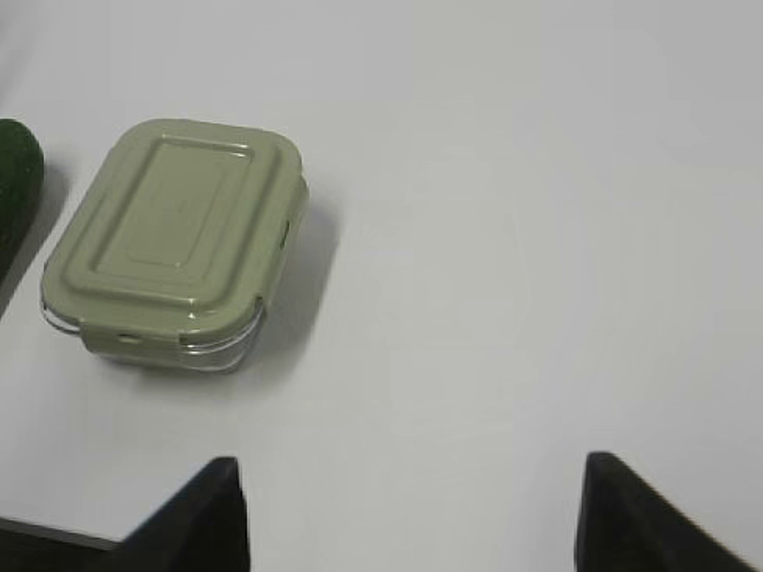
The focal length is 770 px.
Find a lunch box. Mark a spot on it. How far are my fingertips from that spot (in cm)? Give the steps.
Where the fingertips would meet: pixel (408, 507), depth ≈ 12.1 cm
Lunch box: pixel (175, 238), depth ≈ 37.1 cm
Ahead = object depth - fingertip depth = 37.1 - 12.1 = 25.0 cm
Right of the fingertips ≈ -11.5 cm
Down from the fingertips ≈ -7.8 cm
Total distance = sqrt(ahead^2 + right^2 + down^2) = sqrt(25.0^2 + (-11.5)^2 + (-7.8)^2) = 28.6 cm
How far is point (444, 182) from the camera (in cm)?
47.2
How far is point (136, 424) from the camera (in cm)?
37.8
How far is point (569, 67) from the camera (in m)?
0.530
